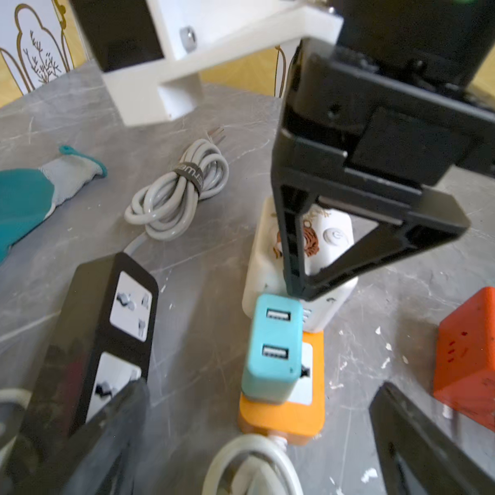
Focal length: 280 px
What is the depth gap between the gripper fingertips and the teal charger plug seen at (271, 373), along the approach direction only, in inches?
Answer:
0.9 in.
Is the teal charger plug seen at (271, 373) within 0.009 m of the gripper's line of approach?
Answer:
No.
